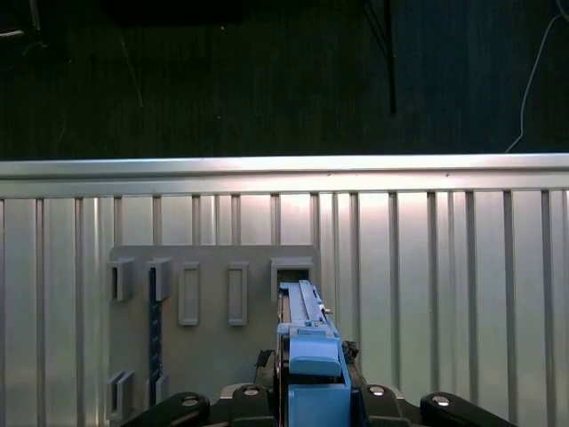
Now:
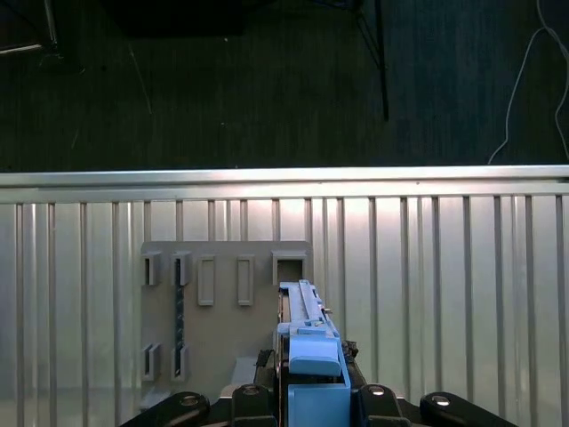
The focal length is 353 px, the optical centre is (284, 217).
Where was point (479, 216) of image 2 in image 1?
[523, 214]
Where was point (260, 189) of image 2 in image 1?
[256, 181]
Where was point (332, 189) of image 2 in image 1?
[343, 181]
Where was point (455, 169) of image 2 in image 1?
[494, 157]
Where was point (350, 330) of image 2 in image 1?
[366, 354]
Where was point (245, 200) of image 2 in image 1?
[238, 195]
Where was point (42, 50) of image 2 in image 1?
[24, 37]
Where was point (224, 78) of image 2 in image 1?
[220, 69]
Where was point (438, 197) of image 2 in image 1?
[474, 191]
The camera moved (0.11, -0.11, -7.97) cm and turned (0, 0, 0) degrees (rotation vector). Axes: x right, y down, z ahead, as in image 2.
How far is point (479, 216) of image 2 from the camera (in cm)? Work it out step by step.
In image 1: (523, 214)
Lens distortion: small
Without the rotation = (523, 214) rotated by (0, 0, 0) degrees = (523, 214)
Parallax in x = 523 - 479 = 44 px
Pixels from centre = 523 - 284 = 239 px
Depth = (focal length * move right - pixels from centre * move ahead) / parallax = (353 * 0.11 - 239 * (-7.97)) / 44 = (38.83 - (-1904.83)) / 44 = 1943.66 / 44 = 44.2 cm
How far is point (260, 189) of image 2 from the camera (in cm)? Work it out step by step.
In image 1: (256, 181)
Lens distortion: small
Without the rotation = (256, 181) rotated by (0, 0, 0) degrees = (256, 181)
Parallax in y = 181 - 189 = -8 px, too small to triangulate
Depth ≈ 43.2 cm
